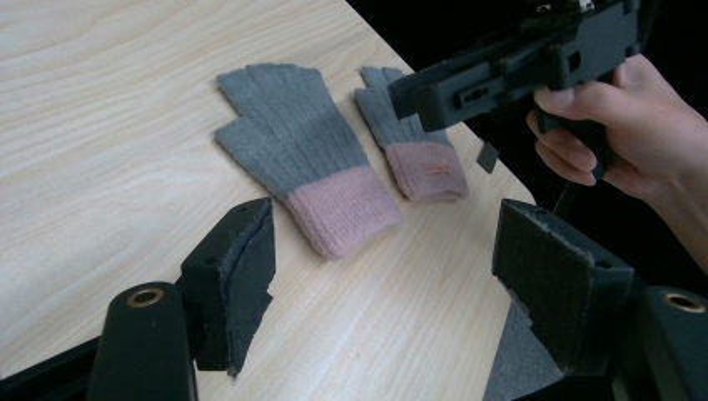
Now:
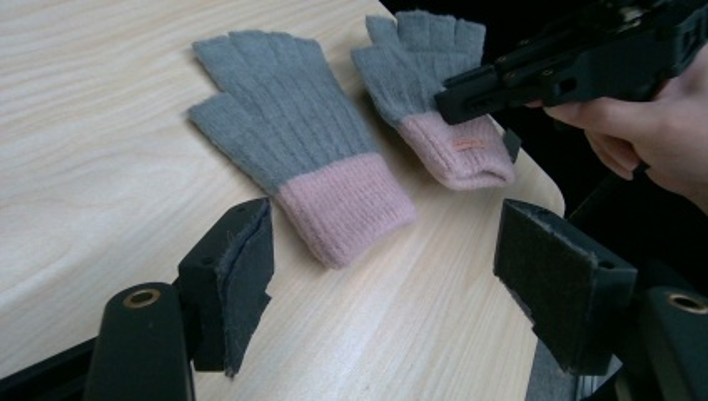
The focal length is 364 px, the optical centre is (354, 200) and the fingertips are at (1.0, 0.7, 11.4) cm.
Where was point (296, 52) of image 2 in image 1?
[300, 80]
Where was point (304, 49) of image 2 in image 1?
[307, 77]
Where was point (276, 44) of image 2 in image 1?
[284, 74]
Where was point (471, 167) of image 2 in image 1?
[437, 188]
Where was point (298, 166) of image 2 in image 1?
[302, 177]
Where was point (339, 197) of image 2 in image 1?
[336, 203]
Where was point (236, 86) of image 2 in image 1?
[252, 110]
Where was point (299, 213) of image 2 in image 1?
[304, 215]
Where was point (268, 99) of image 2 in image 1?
[278, 121]
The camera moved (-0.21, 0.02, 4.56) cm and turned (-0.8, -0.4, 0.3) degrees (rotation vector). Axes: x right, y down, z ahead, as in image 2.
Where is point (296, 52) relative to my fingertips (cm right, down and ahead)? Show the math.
Same point in image 1: (300, 80)
Lens distortion: small
With the camera's turn undone = (300, 80) rotated by (0.8, 0.4, -0.3) degrees = (302, 75)
Shift in y = 75 - 52 = 23 px
Pixels from centre = 75 - 200 = -125 px
Depth = (focal length * move down - pixels from centre * move ahead) / shift = (364 * 0.02 - (-125) * 4.56) / 23 = (7.28 - (-570)) / 23 = 577.28 / 23 = 25.1 cm
Right of the camera = (x - centre x) * depth / focal length = (296 - 354) * 25.1 / 364 = -4.0 cm
Down from the camera = (y - centre y) * depth / focal length = (52 - 200) * 25.1 / 364 = -10.2 cm
From the fingertips = (right, down, depth) - fingertips = (-4.0, -10.2, 25.1) - (1.0, 0.7, 11.4) = (-5.0, -10.9, 13.7) cm
Between the fingers? no
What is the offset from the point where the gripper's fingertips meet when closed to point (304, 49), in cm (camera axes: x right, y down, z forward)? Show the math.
Same point in image 1: (307, 77)
Lens distortion: small
With the camera's turn undone = (307, 77) rotated by (0.8, 0.4, -0.3) degrees = (309, 72)
Shift in y = 72 - 49 = 23 px
Pixels from centre = 72 - 200 = -128 px
Depth = (focal length * move down - pixels from centre * move ahead) / shift = (364 * 0.02 - (-128) * 4.56) / 23 = (7.28 - (-583.68)) / 23 = 590.96 / 23 = 25.7 cm
Right of the camera = (x - centre x) * depth / focal length = (304 - 354) * 25.7 / 364 = -3.5 cm
Down from the camera = (y - centre y) * depth / focal length = (49 - 200) * 25.7 / 364 = -10.7 cm
From the fingertips = (right, down, depth) - fingertips = (-3.5, -10.7, 25.7) - (1.0, 0.7, 11.4) = (-4.5, -11.4, 14.3) cm
Between the fingers? no
